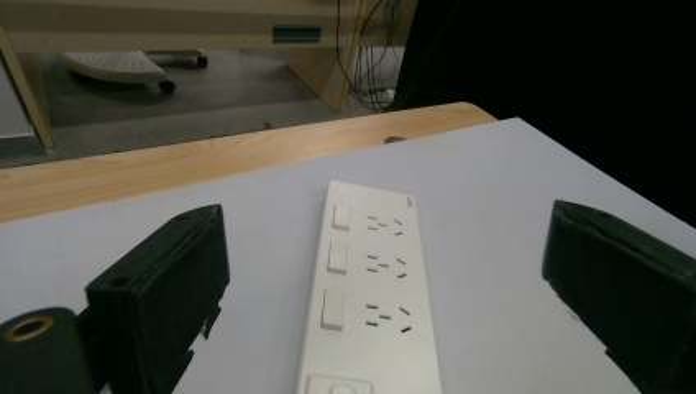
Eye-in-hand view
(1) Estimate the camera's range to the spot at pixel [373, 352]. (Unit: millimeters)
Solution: around 219 mm
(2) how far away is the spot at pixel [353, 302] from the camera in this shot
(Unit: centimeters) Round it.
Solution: around 24 cm
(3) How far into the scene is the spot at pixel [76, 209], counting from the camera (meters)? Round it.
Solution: around 0.28 m
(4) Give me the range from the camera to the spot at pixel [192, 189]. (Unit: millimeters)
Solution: around 326 mm
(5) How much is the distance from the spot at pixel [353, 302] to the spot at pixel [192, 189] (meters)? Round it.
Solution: around 0.19 m
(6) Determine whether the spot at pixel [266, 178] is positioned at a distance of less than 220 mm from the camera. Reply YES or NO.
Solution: NO
